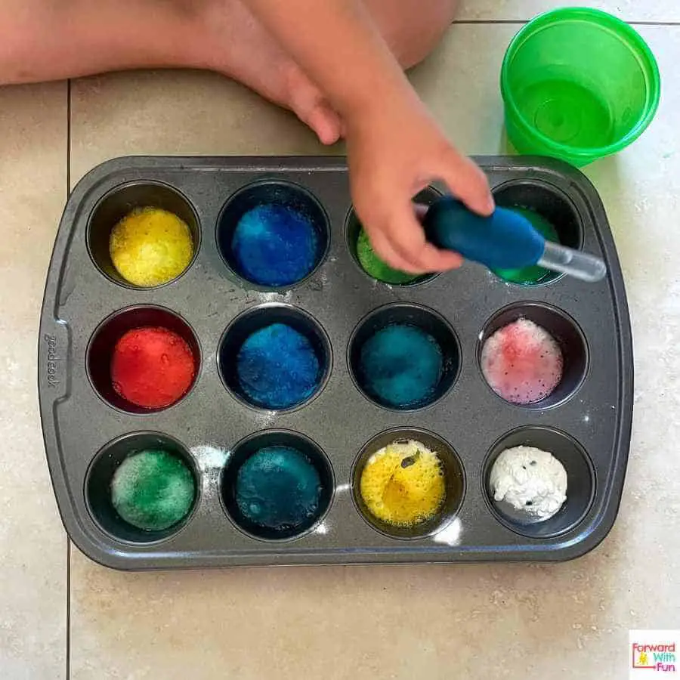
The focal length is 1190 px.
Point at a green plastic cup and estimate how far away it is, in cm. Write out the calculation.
Location: (578, 86)
Edges: (505, 109), (655, 62)
Span in pixels = √((655 - 505)² + (109 - 62)²) = 157 px
Real span ≈ 11.1 cm
Depth = focal length × real span / span in pixels = 1190 × 11.1 / 157 = 84.1 cm
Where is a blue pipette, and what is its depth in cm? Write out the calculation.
Location: (503, 240)
Edges: (425, 216), (606, 272)
Span in pixels = √((606 - 425)² + (272 - 216)²) = 189 px
Real span ≈ 10.7 cm
Depth = focal length × real span / span in pixels = 1190 × 10.7 / 189 = 67.4 cm
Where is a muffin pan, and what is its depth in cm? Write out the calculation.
Location: (337, 397)
Edges: (42, 351), (632, 397)
Span in pixels = √((632 - 42)² + (397 - 351)²) = 592 px
Real span ≈ 38.0 cm
Depth = focal length × real span / span in pixels = 1190 × 38.0 / 592 = 76.4 cm
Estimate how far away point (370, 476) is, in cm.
77.4
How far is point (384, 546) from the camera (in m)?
0.745
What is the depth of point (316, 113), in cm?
78.6
